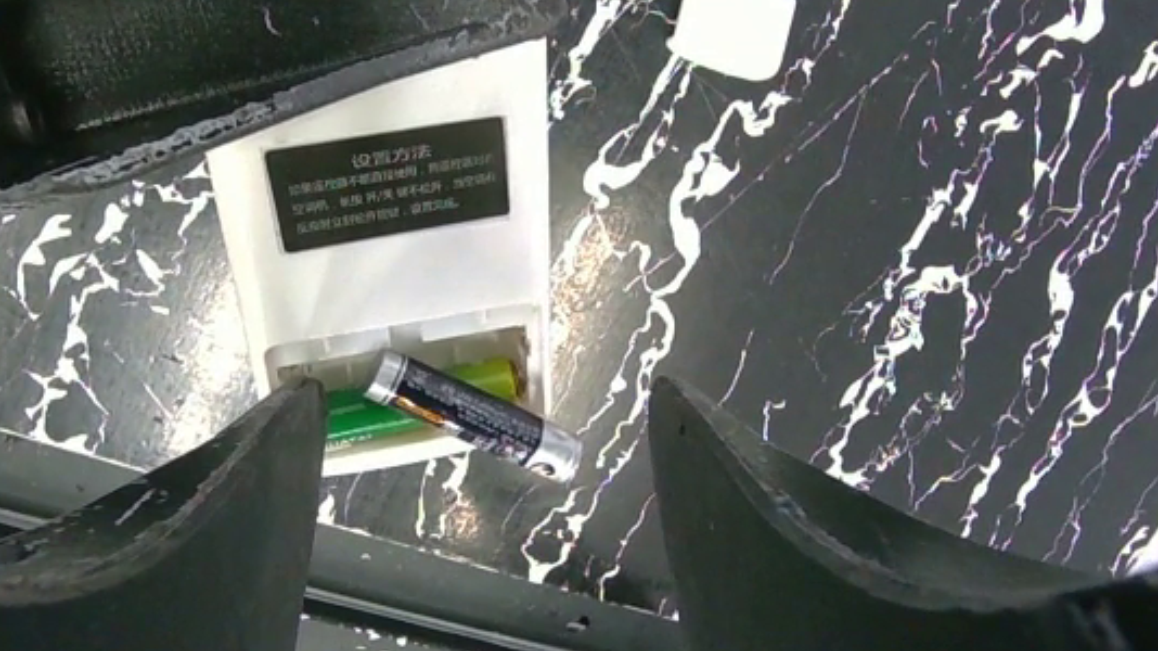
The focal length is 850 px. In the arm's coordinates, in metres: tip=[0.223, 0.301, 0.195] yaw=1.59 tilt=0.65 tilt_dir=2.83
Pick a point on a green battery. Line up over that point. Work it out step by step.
Green battery: pixel (358, 419)
Where the gripper would land: (485, 395)
Gap right in the picture ≈ -0.022 m
Gap up in the picture ≈ -0.006 m
Picture right, in the arm's axes = (cos(yaw), sin(yaw)) = (cos(1.59), sin(1.59)) = (-0.019, 1.000)
Picture up, in the arm's axes = (-sin(yaw), cos(yaw)) = (-1.000, -0.019)
Move = gap right × picture right + gap up × picture up = -0.022 × (-0.019, 1.000) + (-0.006) × (-1.000, -0.019) = (0.006, -0.022) m
New position = tip + move = (0.223, 0.301) + (0.006, -0.022) = (0.229, 0.279) m
Distance to move = √(0.006² + (-0.022)²) = 0.023 m
Lined up to begin with (within 0.02 m)? 0.023 ≥ 0.02, so no
